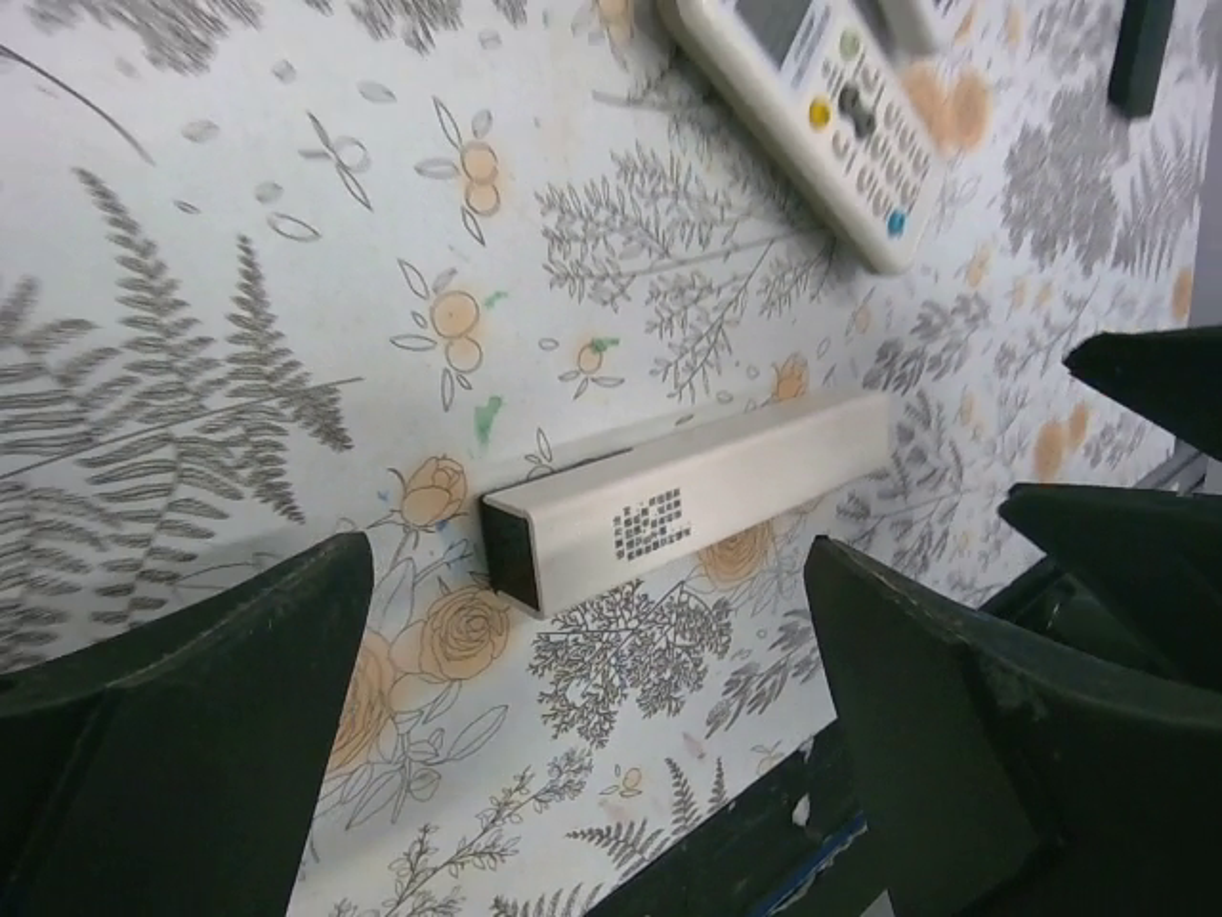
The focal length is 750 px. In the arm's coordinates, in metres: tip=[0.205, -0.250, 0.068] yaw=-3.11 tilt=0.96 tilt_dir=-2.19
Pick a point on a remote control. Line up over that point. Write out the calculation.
Remote control: at (825, 125)
Going straight down, the gripper lands at: (453, 508)
Error right in the image ≈ 0.110 m
Error up in the image ≈ 0.105 m
Image right, in the arm's axes = (cos(yaw), sin(yaw)) = (cos(-3.11), sin(-3.11)) = (-1.000, -0.032)
Image up, in the arm's axes = (-sin(yaw), cos(yaw)) = (0.032, -1.000)
Move = error right × image right + error up × image up = 0.110 × (-1.000, -0.032) + 0.105 × (0.032, -1.000) = (-0.107, -0.109) m
Target = tip + move = (0.205, -0.250) + (-0.107, -0.109) = (0.098, -0.359) m
Distance to move = √((-0.107)² + (-0.109)²) = 0.153 m
Lined up before moving (within 0.02 m)? 0.153 ≥ 0.02, so no
